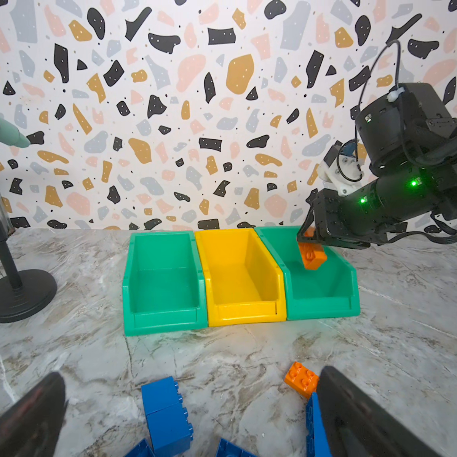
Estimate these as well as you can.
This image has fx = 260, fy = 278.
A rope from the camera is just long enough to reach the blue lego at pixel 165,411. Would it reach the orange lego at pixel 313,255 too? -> no
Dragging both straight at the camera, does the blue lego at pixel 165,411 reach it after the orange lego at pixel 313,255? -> no
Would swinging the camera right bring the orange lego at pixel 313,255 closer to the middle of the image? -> yes
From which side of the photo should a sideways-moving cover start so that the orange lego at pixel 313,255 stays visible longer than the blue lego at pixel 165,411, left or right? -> left
